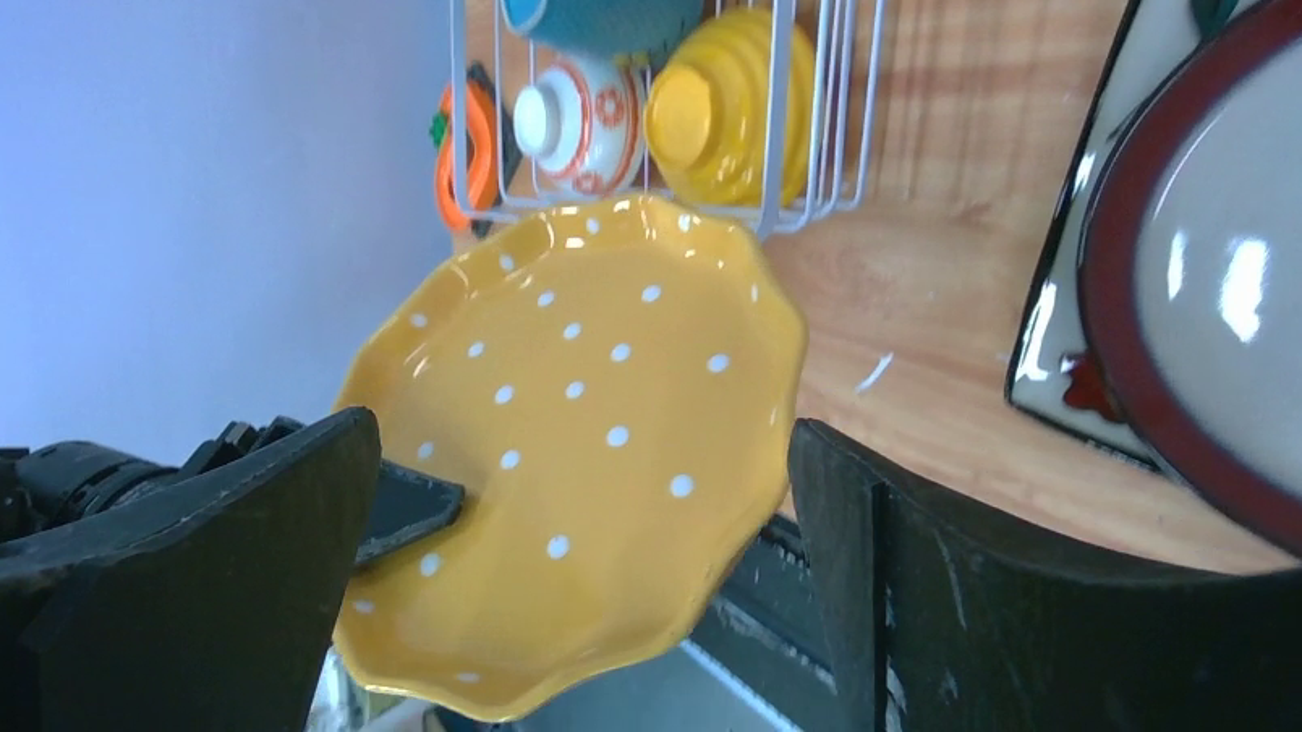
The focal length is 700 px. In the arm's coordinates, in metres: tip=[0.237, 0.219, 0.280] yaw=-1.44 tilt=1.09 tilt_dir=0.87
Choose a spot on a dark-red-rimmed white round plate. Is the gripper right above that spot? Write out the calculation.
Dark-red-rimmed white round plate: pixel (1189, 266)
Spot straight below the gripper: (1056, 321)
Offset right in the picture ≈ 0.045 m
Offset up in the picture ≈ 0.024 m
Picture right, in the arm's axes = (cos(yaw), sin(yaw)) = (cos(-1.44), sin(-1.44)) = (0.130, -0.991)
Picture up, in the arm's axes = (-sin(yaw), cos(yaw)) = (0.991, 0.130)
Move = offset right × picture right + offset up × picture up = 0.045 × (0.130, -0.991) + 0.024 × (0.991, 0.130) = (0.030, -0.041) m
Target = tip + move = (0.237, 0.219) + (0.030, -0.041) = (0.267, 0.178) m
Distance to move = √(0.030² + (-0.041)²) = 0.051 m
Lined up (within 0.02 m)? 0.051 ≥ 0.02, so no
